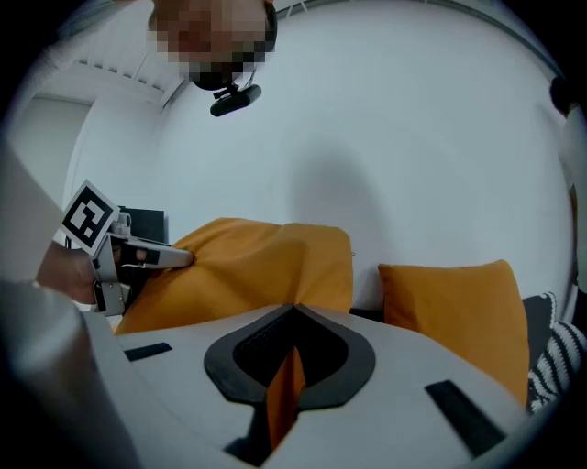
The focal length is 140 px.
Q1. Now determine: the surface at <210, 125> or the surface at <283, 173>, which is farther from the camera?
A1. the surface at <210, 125>

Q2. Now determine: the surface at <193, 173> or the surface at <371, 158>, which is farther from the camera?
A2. the surface at <193, 173>

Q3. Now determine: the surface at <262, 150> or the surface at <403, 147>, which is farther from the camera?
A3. the surface at <262, 150>

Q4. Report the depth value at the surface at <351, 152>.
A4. 31.1 cm

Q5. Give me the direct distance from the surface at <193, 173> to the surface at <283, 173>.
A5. 57.5 cm

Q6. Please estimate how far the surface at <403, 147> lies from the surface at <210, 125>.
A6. 89.0 cm

